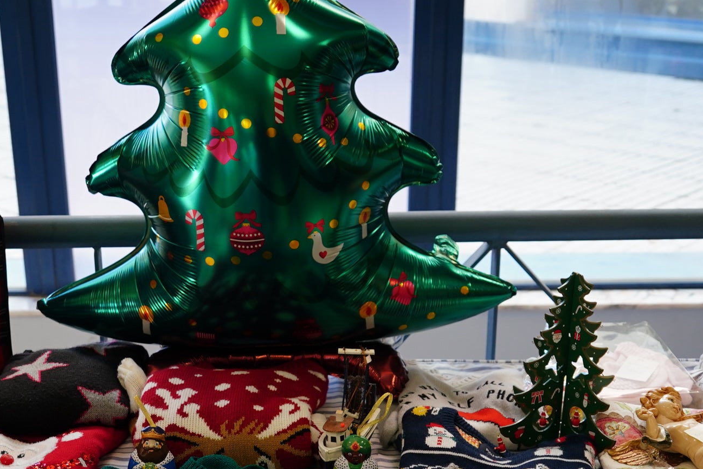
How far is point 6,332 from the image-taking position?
1.46 meters

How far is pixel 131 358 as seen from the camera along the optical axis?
4.67ft

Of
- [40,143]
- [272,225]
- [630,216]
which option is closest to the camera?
[272,225]

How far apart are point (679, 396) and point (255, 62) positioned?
668 mm

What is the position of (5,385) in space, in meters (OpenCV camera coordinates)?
(-0.43, 0.19, 1.33)

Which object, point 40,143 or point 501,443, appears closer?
point 501,443

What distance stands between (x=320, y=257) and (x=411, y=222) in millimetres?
255

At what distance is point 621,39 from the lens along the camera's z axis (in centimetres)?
309

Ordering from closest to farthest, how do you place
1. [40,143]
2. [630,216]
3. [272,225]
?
[272,225], [630,216], [40,143]

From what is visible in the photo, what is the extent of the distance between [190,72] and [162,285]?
27 centimetres

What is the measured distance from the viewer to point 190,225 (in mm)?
1303

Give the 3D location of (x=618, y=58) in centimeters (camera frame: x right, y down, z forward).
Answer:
(76, -49, 313)

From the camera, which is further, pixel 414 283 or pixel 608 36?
pixel 608 36

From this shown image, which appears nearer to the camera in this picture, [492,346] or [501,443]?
[501,443]

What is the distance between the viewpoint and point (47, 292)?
308cm

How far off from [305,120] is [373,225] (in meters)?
0.18

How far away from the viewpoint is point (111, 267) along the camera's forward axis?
55.1 inches

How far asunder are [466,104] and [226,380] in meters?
1.94

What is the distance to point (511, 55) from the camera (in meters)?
3.07

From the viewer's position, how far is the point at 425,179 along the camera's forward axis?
1.41 metres

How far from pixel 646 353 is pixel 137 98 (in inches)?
71.4

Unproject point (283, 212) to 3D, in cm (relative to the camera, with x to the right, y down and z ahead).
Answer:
(-8, -2, 129)

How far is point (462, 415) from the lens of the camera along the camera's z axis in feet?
4.32
